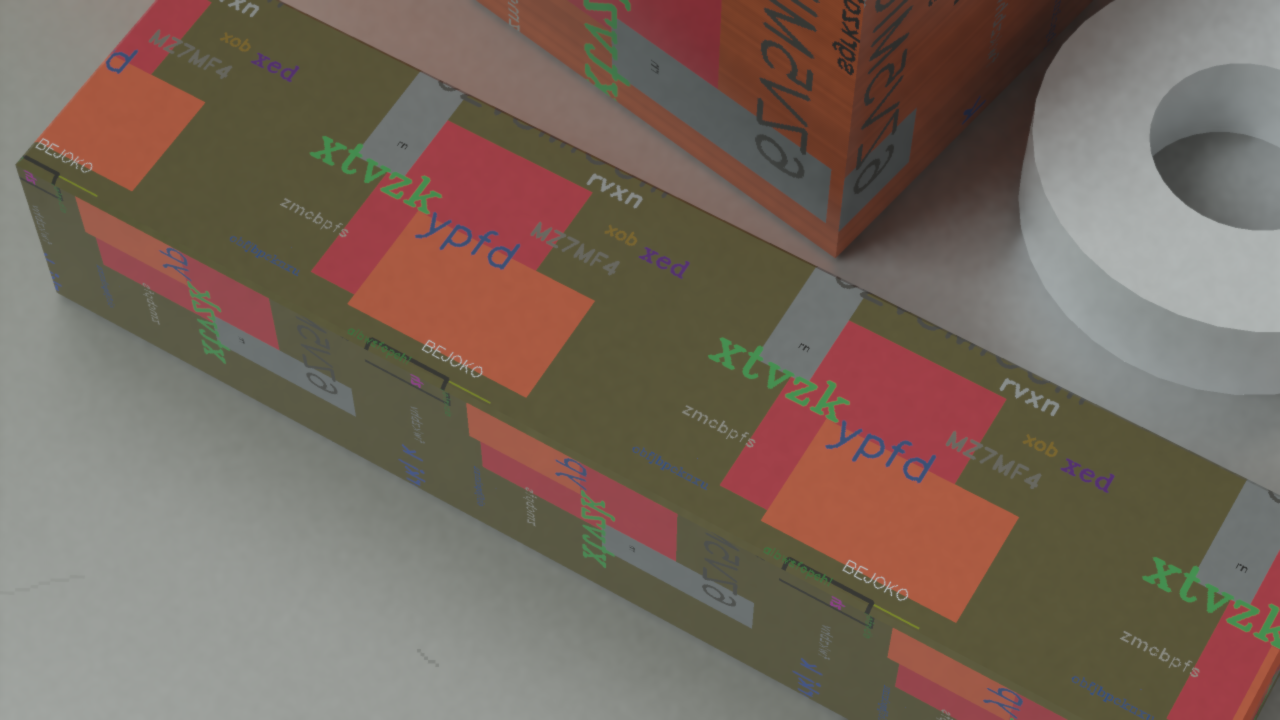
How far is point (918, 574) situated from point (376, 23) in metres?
0.15

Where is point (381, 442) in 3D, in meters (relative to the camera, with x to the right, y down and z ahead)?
(-0.039, 0.012, 0.436)

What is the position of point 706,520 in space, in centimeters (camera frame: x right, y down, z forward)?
(0.9, 2.2, 39.8)

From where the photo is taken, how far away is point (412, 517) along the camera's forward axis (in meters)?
0.44

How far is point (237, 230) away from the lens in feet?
1.39

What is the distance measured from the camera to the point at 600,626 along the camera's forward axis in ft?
1.42

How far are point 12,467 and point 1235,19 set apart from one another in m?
0.21

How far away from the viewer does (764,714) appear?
0.42 metres

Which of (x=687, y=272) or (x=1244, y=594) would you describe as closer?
(x=1244, y=594)

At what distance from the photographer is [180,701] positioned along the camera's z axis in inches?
16.74

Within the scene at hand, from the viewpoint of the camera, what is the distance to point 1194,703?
1.261 feet

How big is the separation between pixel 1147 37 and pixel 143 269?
164 mm

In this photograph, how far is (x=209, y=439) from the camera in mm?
448

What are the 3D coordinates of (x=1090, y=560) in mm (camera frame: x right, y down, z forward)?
(62, 27, 395)

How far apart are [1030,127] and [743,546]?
0.341ft

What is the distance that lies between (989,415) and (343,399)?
9.7cm

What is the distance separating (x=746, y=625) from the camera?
0.42 metres

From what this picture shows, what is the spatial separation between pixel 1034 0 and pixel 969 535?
0.11 metres

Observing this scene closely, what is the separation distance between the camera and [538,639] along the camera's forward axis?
430 millimetres

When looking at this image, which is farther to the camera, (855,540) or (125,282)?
(125,282)
